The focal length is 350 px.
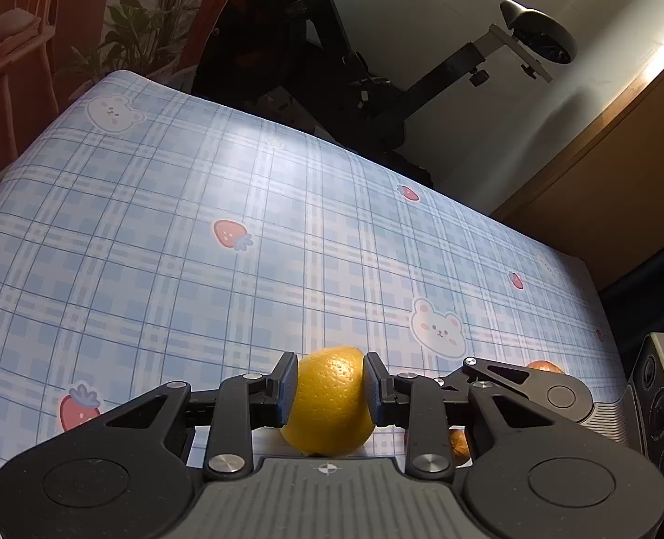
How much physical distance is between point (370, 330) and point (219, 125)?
0.23 m

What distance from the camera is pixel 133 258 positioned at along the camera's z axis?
195 mm

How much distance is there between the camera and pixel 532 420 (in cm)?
7.3

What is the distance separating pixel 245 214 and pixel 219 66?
894 millimetres

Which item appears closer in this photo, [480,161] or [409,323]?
[409,323]

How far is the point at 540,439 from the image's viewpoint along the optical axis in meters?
0.06

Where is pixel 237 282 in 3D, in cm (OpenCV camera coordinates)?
(-6.2, 0.8, 22.3)

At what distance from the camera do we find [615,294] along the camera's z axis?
59.2 centimetres

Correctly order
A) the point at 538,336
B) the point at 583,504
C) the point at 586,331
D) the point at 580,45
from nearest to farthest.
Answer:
the point at 583,504, the point at 538,336, the point at 586,331, the point at 580,45

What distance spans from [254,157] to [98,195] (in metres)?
0.14

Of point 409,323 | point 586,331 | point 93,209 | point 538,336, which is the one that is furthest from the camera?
point 586,331

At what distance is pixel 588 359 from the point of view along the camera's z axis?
0.41m

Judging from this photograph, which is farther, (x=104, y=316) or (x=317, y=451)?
(x=104, y=316)

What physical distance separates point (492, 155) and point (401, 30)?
49.9cm

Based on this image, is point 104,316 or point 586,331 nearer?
point 104,316

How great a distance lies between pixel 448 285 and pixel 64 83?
28.48 inches

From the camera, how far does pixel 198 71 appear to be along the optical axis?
0.90 metres

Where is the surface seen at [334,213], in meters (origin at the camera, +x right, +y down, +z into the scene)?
(0.002, -0.049, 0.302)

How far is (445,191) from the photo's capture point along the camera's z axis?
1.14 meters

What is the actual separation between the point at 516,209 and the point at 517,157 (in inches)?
9.66

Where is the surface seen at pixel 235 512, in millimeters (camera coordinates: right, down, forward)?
(-16, 41, 46)

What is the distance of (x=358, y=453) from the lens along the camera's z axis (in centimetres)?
19.6

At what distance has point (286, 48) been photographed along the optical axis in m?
0.82
